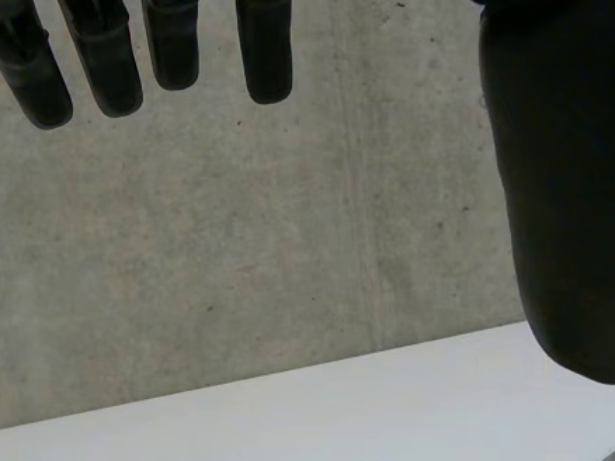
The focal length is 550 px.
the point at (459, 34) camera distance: 69.0cm
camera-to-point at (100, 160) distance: 62.8cm
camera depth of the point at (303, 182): 68.0cm
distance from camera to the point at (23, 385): 64.8cm
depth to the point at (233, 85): 64.5cm
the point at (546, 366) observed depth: 63.6cm
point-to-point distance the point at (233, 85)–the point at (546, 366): 48.4cm
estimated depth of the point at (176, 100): 63.5cm
